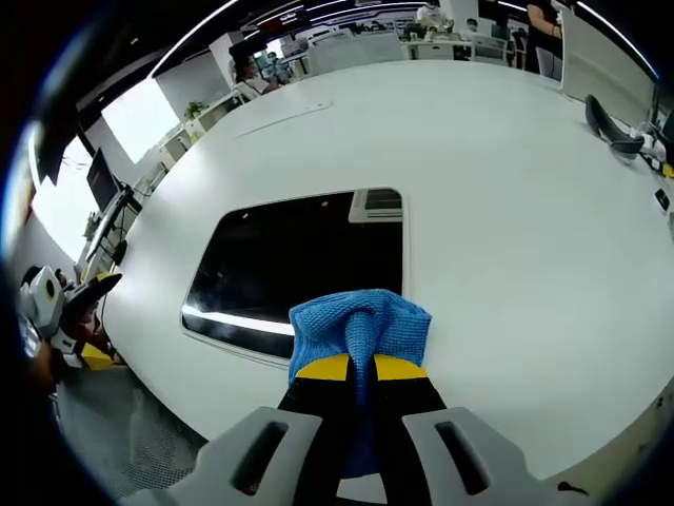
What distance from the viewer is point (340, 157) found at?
26.6cm

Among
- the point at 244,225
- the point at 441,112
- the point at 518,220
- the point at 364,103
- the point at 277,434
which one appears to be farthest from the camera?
the point at 364,103

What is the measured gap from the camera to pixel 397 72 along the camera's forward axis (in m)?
0.52

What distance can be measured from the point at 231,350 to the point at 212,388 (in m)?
0.04

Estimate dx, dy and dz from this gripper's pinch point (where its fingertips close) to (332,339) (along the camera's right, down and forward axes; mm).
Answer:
(-20, -10, -14)

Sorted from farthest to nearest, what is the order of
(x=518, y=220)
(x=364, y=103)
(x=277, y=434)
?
(x=364, y=103), (x=518, y=220), (x=277, y=434)

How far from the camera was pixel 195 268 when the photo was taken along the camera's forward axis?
0.759 ft

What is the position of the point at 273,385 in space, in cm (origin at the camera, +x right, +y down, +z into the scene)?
(-5.6, 9.6, 13.7)

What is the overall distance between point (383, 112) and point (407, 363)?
1.261ft

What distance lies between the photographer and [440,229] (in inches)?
6.73

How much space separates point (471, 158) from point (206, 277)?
0.33 metres

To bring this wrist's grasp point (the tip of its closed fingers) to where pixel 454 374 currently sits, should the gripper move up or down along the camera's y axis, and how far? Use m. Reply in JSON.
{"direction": "down", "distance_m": 0.019}

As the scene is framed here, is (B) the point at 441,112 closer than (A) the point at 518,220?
No

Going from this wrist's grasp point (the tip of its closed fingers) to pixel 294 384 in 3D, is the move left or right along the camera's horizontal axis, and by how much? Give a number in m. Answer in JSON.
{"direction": "left", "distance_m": 0.033}

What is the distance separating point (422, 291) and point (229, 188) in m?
0.33

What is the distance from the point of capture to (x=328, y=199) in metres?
0.22

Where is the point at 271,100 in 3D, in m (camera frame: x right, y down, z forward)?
(-0.308, -0.616, 0.677)

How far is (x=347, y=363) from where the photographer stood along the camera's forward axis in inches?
3.74

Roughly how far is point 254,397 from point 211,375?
5.5 cm

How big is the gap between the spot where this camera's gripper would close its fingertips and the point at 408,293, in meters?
0.04

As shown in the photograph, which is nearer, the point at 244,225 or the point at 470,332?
the point at 470,332

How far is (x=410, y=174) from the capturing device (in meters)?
0.22

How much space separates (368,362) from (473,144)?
10.78 inches

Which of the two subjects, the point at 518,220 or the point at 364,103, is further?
the point at 364,103

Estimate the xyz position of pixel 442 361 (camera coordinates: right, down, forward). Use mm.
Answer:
(59, 66, 120)

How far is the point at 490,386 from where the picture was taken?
0.330 feet

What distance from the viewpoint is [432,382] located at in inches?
4.52
